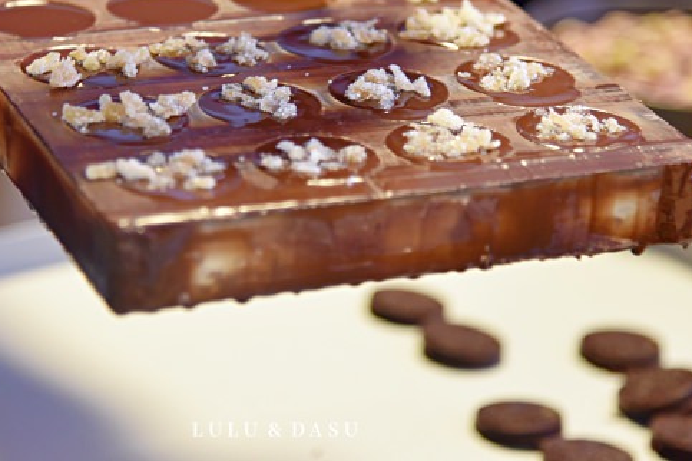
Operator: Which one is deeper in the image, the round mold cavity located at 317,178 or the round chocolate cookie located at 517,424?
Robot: The round chocolate cookie
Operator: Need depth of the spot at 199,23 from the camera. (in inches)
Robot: 23 in
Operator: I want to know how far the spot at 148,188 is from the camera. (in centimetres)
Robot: 50 cm
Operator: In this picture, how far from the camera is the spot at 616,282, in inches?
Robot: 28 in
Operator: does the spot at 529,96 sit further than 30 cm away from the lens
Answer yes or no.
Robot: Yes
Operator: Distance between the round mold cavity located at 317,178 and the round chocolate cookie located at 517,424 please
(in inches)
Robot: 5 in
